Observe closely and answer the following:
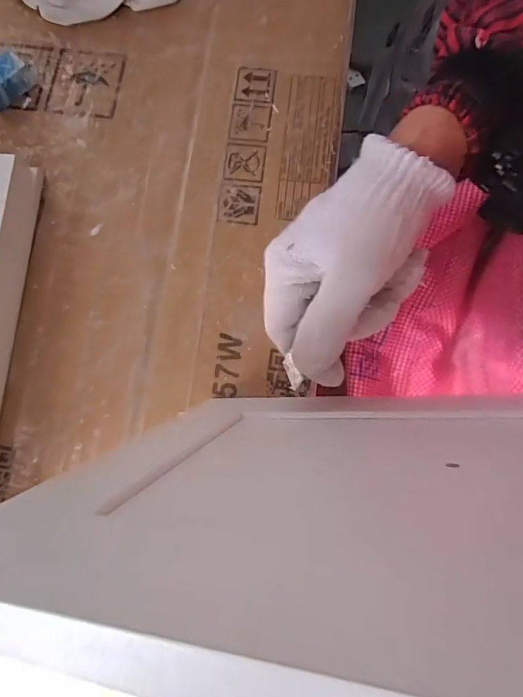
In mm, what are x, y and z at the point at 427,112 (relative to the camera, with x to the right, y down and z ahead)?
(87, -125, 232)

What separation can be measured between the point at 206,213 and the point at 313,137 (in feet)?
0.351

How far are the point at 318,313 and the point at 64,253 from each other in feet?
0.700

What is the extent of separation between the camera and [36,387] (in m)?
0.323

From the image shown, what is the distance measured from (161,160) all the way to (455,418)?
27.5cm

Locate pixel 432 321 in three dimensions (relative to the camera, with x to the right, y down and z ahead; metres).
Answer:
(0.133, -0.025, 0.373)

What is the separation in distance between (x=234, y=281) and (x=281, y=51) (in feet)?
0.680

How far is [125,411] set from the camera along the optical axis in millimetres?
321

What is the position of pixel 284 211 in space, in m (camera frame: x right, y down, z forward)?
(0.017, -0.108, 0.342)

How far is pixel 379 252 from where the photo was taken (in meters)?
0.227

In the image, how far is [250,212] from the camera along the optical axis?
1.118 ft

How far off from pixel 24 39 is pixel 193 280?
27.2 centimetres

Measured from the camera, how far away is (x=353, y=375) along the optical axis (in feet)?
1.188

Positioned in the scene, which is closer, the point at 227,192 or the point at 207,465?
the point at 207,465

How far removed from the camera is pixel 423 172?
225mm

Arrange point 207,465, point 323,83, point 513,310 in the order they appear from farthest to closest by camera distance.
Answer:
1. point 323,83
2. point 513,310
3. point 207,465

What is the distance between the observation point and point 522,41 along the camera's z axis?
22.3 centimetres

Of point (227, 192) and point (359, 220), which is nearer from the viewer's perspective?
point (359, 220)

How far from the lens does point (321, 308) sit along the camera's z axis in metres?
0.239

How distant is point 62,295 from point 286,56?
27.3 cm

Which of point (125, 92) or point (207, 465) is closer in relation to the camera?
point (207, 465)

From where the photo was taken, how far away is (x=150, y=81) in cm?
34.9

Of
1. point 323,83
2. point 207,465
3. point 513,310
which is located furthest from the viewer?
point 323,83
